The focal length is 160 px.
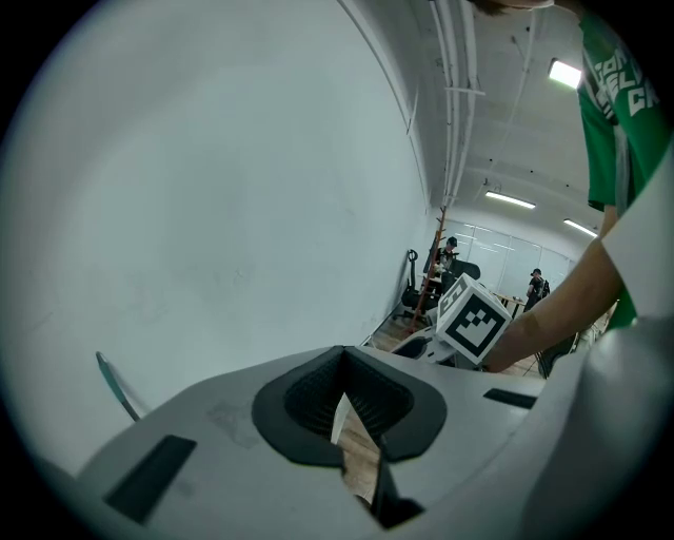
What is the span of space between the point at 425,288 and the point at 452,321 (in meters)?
1.73

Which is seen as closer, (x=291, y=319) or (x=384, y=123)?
(x=291, y=319)

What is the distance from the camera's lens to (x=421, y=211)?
96.02 inches

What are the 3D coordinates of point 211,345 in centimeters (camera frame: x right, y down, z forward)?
(-32.5, 19.2, 31.2)

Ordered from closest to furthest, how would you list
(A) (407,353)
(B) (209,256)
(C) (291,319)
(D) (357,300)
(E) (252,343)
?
(A) (407,353) → (B) (209,256) → (E) (252,343) → (C) (291,319) → (D) (357,300)

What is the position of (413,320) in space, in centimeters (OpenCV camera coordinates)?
(86.2, 60.2, 173.5)

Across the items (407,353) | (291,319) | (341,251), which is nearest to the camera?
(407,353)

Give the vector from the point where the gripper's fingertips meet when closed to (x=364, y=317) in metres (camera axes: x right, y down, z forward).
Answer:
(0.196, 0.352, 1.169)

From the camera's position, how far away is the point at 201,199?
0.24 meters

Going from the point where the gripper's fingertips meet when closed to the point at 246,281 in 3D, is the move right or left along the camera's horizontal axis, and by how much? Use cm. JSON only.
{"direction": "left", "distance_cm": 24.7}

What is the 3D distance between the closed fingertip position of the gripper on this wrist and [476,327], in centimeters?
13.8

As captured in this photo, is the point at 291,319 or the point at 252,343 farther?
the point at 291,319

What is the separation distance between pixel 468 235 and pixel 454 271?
332.5cm

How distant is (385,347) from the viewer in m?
1.58

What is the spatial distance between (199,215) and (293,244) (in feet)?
0.87

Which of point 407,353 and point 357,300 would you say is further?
point 357,300

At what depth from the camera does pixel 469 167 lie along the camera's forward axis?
2694 mm

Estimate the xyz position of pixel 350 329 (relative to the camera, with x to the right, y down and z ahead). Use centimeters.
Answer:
(6.9, 42.4, 107.2)

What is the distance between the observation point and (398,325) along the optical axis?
84.02 inches

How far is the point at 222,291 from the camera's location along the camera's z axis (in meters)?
0.32

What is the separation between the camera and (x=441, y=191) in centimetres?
352.7

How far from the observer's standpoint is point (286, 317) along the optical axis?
0.53 metres

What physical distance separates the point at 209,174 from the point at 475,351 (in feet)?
1.64

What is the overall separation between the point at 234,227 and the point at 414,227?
2345 mm

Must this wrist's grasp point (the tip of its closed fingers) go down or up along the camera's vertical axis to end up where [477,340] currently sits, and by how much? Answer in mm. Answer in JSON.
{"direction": "down", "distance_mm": 23}

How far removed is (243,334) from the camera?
15.43 inches

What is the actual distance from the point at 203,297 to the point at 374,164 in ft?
3.00
